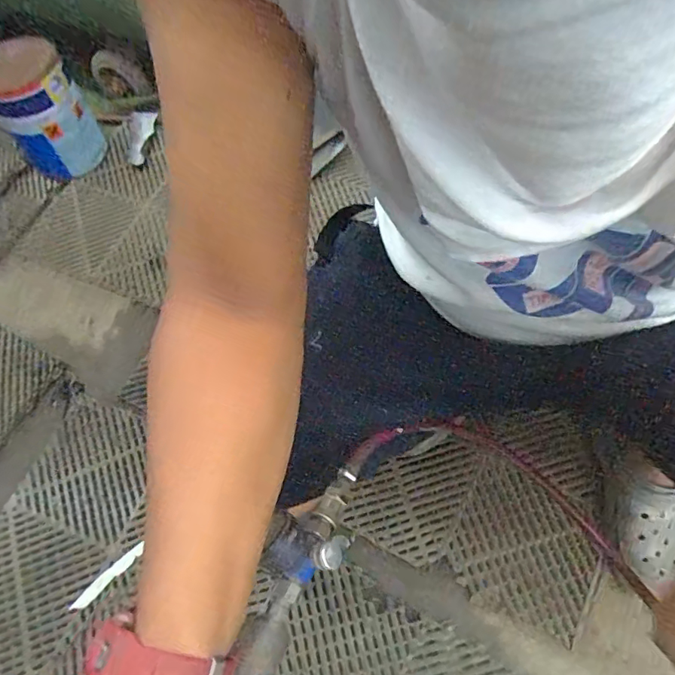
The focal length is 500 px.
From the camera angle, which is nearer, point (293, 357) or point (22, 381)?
point (293, 357)

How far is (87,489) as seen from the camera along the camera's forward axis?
0.786 meters

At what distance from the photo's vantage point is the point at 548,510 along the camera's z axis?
706 mm

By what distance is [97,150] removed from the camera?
114.3 cm

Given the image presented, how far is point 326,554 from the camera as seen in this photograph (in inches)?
13.39

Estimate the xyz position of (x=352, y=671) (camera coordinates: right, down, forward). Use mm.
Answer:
(21, 445, 626)

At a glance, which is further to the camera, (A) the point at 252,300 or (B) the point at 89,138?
(B) the point at 89,138

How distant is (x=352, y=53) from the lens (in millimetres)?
237

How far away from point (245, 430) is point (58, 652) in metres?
0.613

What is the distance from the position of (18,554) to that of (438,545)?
2.044ft

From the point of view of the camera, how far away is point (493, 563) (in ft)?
2.223

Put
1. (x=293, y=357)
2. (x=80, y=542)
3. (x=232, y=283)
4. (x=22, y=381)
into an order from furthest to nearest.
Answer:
(x=22, y=381), (x=80, y=542), (x=293, y=357), (x=232, y=283)

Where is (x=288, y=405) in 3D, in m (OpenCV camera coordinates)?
(-0.032, 0.047, 0.330)

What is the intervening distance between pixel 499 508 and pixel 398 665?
0.846ft

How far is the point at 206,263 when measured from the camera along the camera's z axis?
11.83 inches

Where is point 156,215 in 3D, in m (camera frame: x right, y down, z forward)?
(-0.377, -0.249, 1.086)

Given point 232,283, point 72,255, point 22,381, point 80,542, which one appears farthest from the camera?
point 72,255

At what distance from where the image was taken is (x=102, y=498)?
77.7cm

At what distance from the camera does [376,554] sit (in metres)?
0.699

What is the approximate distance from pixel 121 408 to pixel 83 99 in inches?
26.99

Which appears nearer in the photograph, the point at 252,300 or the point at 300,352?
the point at 252,300

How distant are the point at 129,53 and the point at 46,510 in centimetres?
101.4

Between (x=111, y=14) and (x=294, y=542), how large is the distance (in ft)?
4.257
